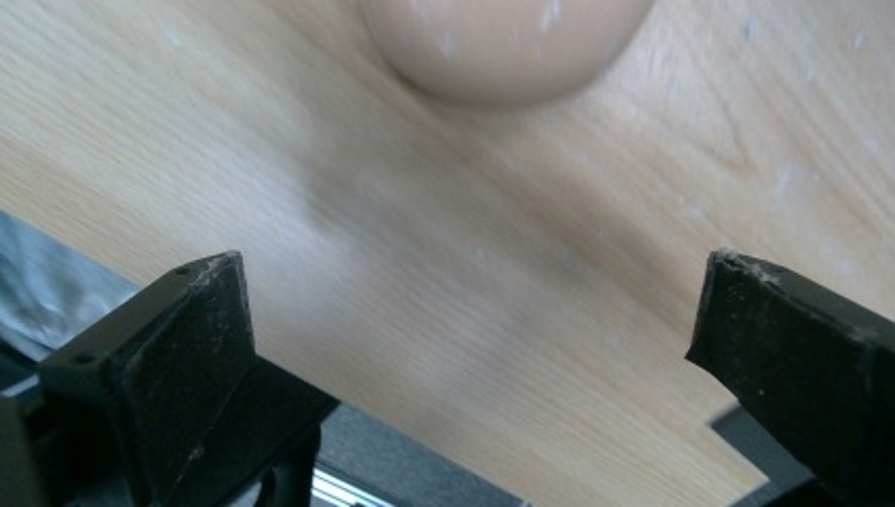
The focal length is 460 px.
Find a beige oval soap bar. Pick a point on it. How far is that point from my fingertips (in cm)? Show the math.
Where the fingertips would meet: at (482, 288), depth ≈ 11.2 cm
Beige oval soap bar: at (486, 51), depth ≈ 7.9 cm
Ahead = object depth - fingertip depth = 7.9 - 11.2 = -3.3 cm
Right of the fingertips ≈ -0.2 cm
Down from the fingertips ≈ -4.3 cm
Straight-line distance = √(ahead² + right² + down²) = √((-3.3)² + (-0.2)² + (-4.3)²) = 5.4 cm
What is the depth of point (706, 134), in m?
0.11
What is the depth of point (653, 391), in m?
0.14
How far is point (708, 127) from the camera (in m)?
0.11
